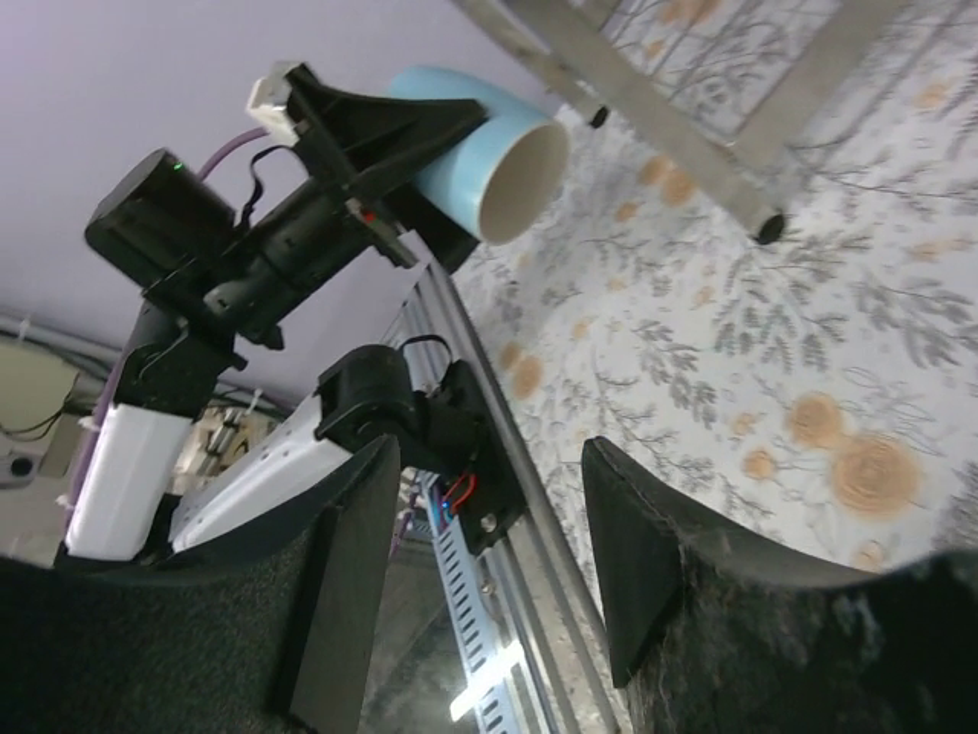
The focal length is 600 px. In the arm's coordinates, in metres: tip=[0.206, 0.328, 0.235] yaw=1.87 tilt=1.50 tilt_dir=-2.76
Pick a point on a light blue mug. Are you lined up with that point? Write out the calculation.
Light blue mug: pixel (527, 164)
Going straight down, the gripper lands at: (879, 588)
Gap right in the image ≈ -0.066 m
Gap up in the image ≈ 0.244 m
Image right, in the arm's axes = (cos(yaw), sin(yaw)) = (cos(1.87), sin(1.87)) = (-0.295, 0.956)
Image up, in the arm's axes = (-sin(yaw), cos(yaw)) = (-0.956, -0.295)
Move = gap right · image right + gap up · image up = -0.066 · (-0.295, 0.956) + 0.244 · (-0.956, -0.295) = (-0.214, -0.135) m
Goal = tip + move = (0.206, 0.328) + (-0.214, -0.135) = (-0.008, 0.193) m
Distance to move = √((-0.214)² + (-0.135)²) = 0.253 m
Lined up (within 0.02 m)? 0.253 ≥ 0.02, so no
